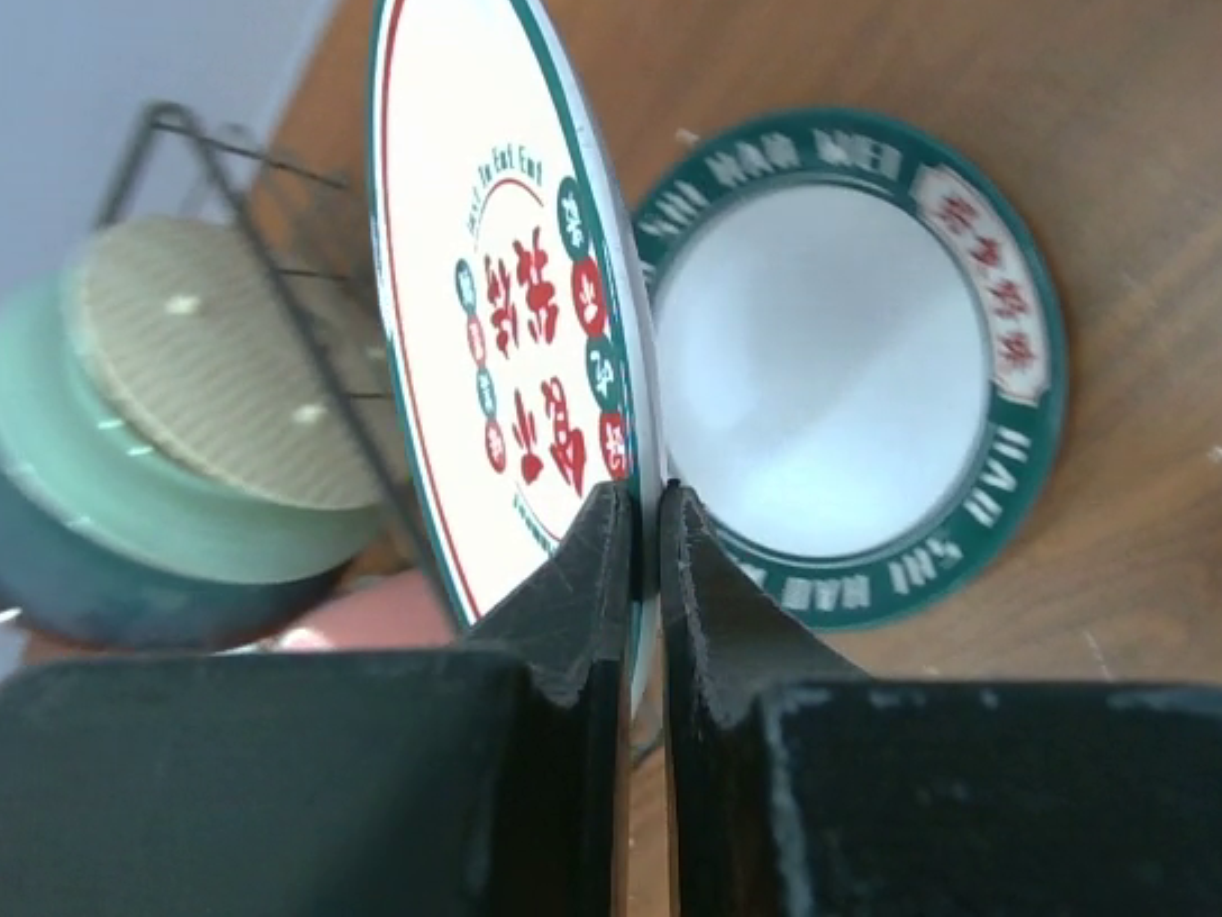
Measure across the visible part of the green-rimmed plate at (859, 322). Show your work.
Real span ≈ 18.8 cm
Edge pixels: (823, 111), (899, 613)
Span in pixels = √((899 − 823)² + (613 − 111)²) = 508 px
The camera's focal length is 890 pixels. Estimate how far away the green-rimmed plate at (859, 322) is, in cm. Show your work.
Depth = focal length × real span / span in pixels = 890 × 18.8 / 508 = 32.9 cm
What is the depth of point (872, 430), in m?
0.346
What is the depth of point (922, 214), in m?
0.323
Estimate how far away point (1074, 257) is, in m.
0.301
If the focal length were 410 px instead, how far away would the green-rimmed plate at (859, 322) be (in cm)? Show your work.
Depth = focal length × real span / span in pixels = 410 × 18.8 / 508 = 15.2 cm
